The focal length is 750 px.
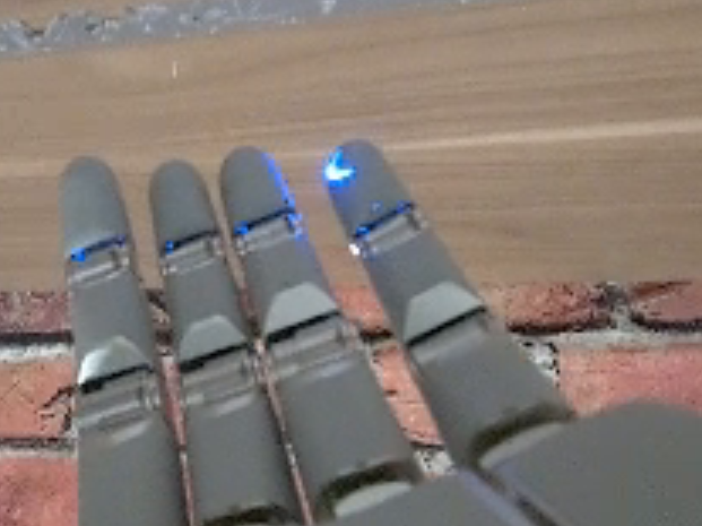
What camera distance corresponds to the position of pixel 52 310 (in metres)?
0.507

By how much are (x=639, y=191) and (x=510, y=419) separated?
12.56 inches

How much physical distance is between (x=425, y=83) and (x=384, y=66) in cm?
2.0

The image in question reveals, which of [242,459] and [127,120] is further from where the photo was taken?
[127,120]

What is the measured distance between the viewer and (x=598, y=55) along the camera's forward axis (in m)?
0.313

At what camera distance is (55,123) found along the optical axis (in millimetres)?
318

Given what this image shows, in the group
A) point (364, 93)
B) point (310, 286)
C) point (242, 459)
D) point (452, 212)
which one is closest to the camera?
point (242, 459)

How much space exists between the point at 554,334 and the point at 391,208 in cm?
37.8

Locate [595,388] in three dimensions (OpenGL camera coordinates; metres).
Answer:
(0.130, -0.069, -0.501)

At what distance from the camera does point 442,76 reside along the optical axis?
0.313 meters

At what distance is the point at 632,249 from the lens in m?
0.473

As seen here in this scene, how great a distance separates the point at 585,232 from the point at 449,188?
9.0 cm

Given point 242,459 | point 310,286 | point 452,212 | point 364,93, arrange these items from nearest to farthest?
point 242,459, point 310,286, point 364,93, point 452,212

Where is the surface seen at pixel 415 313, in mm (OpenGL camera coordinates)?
(9, -8, -132)

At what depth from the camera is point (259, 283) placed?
0.449 feet

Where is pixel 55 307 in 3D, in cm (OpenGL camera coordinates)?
(-20.7, -2.7, -50.8)

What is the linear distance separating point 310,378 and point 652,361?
1.392ft

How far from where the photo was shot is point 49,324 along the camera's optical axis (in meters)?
0.503

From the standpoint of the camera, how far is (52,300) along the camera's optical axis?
1.670 feet

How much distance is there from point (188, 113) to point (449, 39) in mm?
101

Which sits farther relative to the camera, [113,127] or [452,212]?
[452,212]

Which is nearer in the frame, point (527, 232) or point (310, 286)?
point (310, 286)

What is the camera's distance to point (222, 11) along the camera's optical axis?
26.7cm
